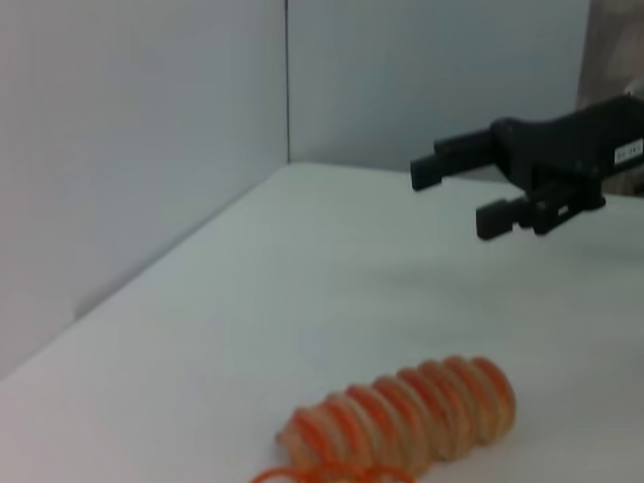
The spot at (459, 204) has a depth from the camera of 791 mm.
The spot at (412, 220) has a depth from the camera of 755 mm.
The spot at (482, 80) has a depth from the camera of 835 mm.
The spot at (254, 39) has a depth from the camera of 780 mm.
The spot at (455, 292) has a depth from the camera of 628 mm.
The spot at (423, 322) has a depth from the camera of 587 mm.
